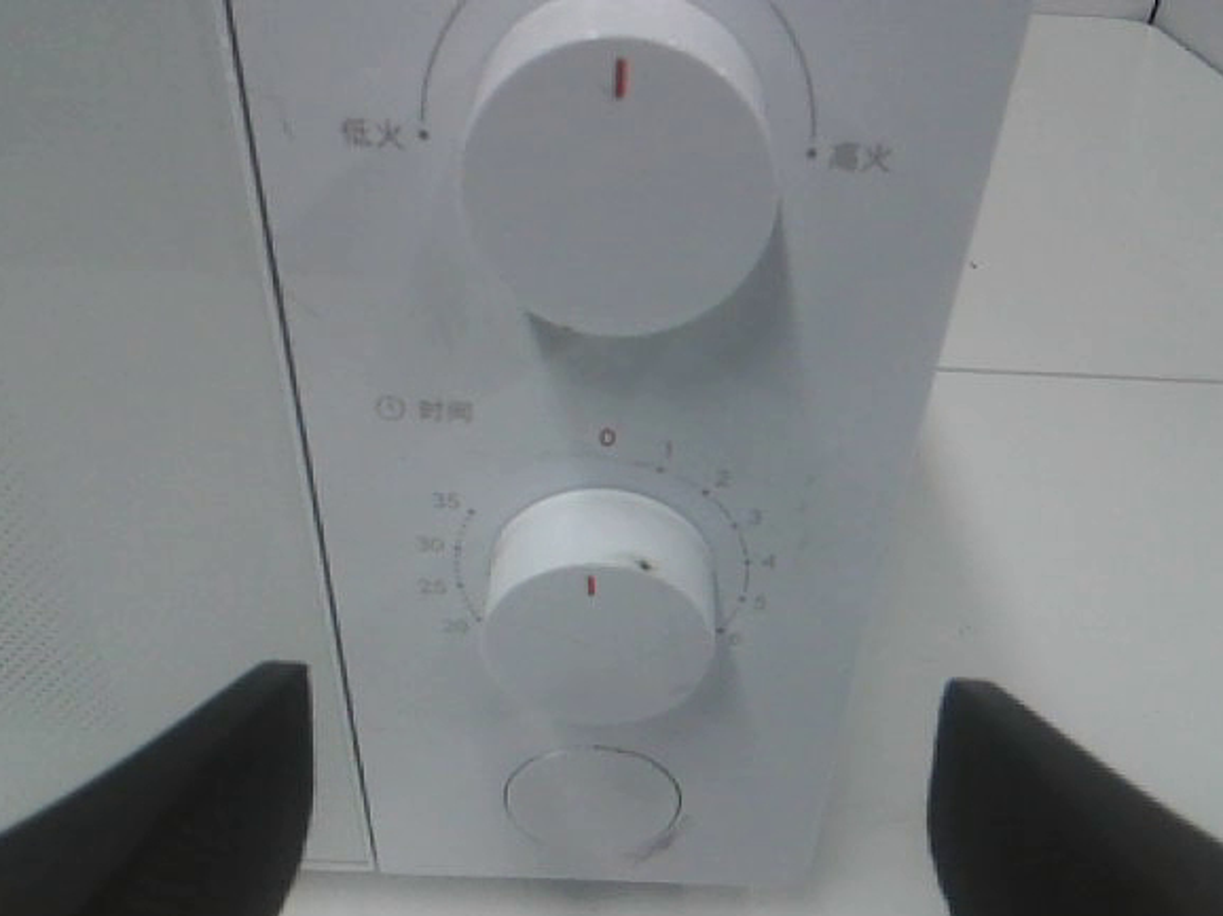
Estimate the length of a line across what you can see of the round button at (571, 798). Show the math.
True size ≈ 3.6 cm
Edges: (504, 787), (677, 817)
Size in pixels = sqrt((677 - 504)^2 + (817 - 787)^2) = 176 px
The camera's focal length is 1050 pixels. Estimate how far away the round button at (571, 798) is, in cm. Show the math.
Distance from the camera = focal length * true size / size in pixels = 1050 * 3.6 / 176 = 21.5 cm
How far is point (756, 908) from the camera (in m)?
0.246
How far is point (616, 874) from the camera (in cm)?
22.7
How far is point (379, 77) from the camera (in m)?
0.130
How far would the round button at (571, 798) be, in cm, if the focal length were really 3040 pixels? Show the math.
Distance from the camera = focal length * true size / size in pixels = 3040 * 3.6 / 176 = 62.2 cm
